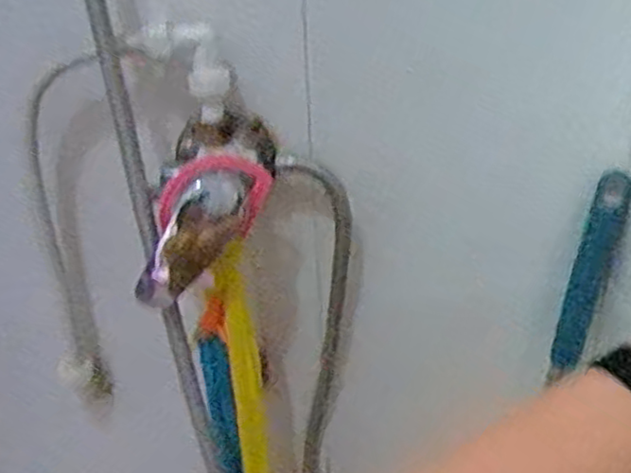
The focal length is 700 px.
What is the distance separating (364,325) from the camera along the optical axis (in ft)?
2.115

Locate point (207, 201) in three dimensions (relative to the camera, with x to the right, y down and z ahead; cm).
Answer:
(-7.8, -2.6, 50.3)

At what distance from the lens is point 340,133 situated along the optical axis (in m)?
0.569

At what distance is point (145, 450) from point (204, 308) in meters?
0.467

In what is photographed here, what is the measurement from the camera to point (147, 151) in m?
0.489

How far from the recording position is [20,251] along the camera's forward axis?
0.685 metres

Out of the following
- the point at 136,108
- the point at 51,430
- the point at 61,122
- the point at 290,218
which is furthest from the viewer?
the point at 51,430

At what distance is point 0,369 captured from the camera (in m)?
0.733

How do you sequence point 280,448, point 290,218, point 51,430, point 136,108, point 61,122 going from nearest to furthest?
point 136,108 < point 61,122 < point 290,218 < point 280,448 < point 51,430

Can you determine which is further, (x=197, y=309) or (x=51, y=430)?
(x=51, y=430)

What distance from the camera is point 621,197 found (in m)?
0.577

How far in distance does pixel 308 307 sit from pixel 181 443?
1.350 ft

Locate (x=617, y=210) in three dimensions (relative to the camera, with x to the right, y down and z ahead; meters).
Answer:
(0.247, -0.021, 0.581)

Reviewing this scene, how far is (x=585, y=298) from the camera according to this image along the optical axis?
1.995 feet

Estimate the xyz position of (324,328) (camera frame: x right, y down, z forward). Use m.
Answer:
(0.008, 0.084, 0.639)

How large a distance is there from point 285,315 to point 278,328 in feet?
0.048

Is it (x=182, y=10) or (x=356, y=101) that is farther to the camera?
(x=356, y=101)

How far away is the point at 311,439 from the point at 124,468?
0.354 m

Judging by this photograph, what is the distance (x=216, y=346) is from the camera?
0.552 m

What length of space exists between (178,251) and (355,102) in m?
0.184

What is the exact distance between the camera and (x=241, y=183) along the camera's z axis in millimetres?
507

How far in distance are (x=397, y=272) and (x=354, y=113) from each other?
153 mm

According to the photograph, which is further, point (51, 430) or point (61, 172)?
point (51, 430)
